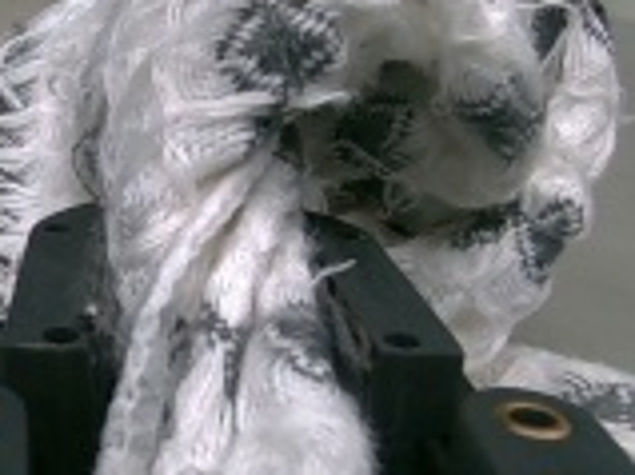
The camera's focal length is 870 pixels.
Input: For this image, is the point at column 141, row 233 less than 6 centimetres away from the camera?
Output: No.
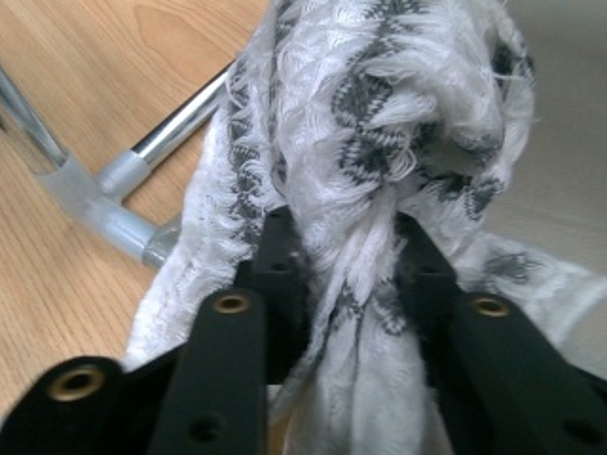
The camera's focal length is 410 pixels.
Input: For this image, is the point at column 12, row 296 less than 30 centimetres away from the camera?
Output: Yes.
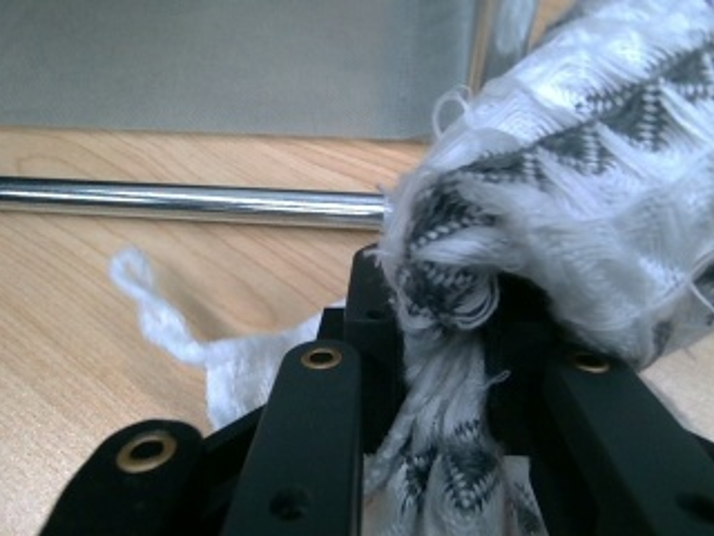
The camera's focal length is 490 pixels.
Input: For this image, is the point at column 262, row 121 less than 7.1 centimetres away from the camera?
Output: No.
